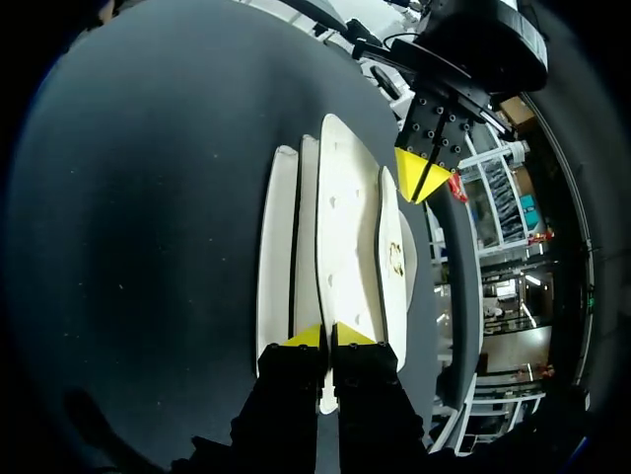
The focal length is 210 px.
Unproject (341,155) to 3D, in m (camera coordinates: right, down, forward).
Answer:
(0.011, -0.065, 0.143)

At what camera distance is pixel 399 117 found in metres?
3.01

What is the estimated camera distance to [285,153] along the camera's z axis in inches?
7.07

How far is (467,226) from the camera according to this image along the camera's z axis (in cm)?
115.6

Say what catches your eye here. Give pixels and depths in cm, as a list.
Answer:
- white bag [345, 228]: 13.1 cm

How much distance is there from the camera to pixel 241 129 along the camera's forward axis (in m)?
0.15

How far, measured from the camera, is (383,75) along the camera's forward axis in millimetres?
1080

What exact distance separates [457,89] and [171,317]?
24.5 centimetres

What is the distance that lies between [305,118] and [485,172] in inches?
110.33

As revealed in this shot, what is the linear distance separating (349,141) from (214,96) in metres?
0.13

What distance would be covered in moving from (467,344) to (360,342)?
99.6cm

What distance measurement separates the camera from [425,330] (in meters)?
0.34

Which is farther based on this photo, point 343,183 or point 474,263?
point 474,263

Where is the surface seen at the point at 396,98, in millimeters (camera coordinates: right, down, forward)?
(500, -1044, 1162)

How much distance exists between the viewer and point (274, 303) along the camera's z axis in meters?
0.14

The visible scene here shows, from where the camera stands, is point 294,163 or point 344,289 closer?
point 344,289

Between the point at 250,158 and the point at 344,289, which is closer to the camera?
the point at 344,289

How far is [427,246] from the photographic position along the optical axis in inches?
16.58
